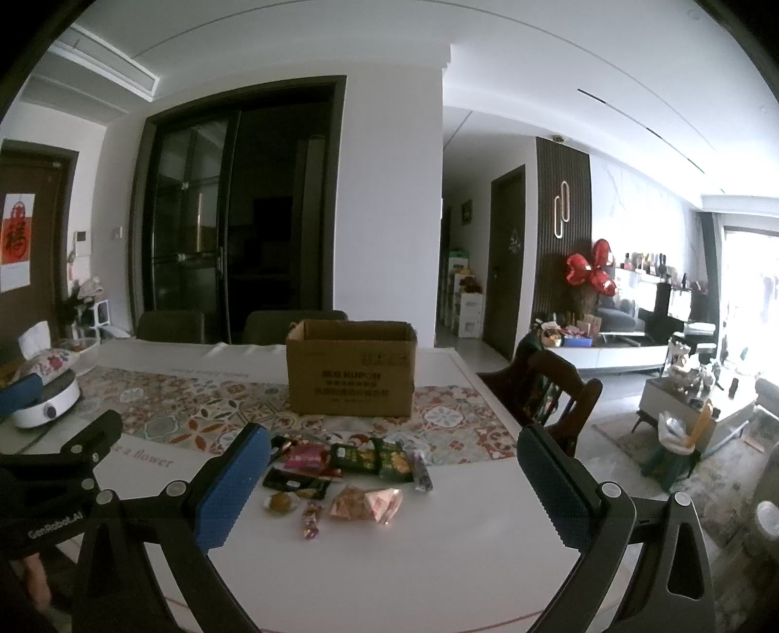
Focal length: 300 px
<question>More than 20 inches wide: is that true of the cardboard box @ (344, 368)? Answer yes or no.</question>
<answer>no</answer>
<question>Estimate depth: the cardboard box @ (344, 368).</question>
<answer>approximately 20.2 inches</answer>
